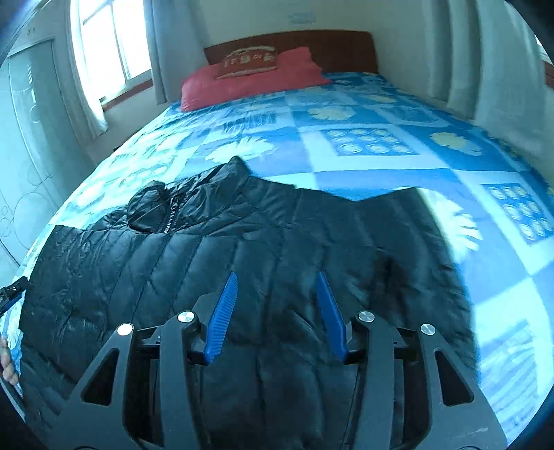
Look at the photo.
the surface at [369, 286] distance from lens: 14.1 cm
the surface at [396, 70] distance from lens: 80.8 cm
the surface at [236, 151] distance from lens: 39.7 cm
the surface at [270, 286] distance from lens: 16.2 cm
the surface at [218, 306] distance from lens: 8.4 cm
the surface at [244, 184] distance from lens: 26.5 cm
